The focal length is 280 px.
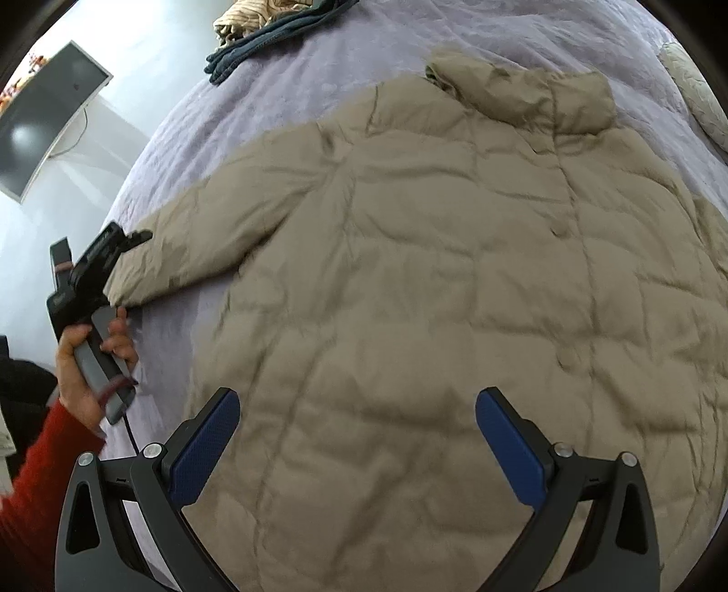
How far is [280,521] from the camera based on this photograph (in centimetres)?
14.9

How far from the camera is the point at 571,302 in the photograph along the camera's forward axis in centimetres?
14.5

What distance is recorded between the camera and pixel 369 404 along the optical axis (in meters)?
0.157

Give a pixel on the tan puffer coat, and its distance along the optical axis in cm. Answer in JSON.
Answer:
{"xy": [455, 273], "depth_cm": 17.8}

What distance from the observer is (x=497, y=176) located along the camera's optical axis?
0.194 metres

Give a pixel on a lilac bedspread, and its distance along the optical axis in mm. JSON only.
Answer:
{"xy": [291, 91], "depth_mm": 347}

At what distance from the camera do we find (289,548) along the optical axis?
140 millimetres

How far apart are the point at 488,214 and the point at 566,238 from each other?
6.4 centimetres

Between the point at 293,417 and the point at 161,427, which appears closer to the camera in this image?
the point at 293,417

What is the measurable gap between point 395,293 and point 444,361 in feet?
0.187

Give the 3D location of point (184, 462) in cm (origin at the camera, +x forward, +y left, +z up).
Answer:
(6.3, 5.1, -4.5)

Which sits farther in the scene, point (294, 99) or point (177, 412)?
point (294, 99)

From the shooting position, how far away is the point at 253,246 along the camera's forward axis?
230mm

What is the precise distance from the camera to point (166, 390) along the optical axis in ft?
0.826

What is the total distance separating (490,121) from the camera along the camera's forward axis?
0.685 ft

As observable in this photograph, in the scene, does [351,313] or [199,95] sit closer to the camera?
[351,313]

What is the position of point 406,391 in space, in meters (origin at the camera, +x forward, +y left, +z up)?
(0.151, -0.027, -0.045)

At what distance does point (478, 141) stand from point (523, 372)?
205 millimetres

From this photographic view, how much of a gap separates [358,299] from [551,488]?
16.0 centimetres
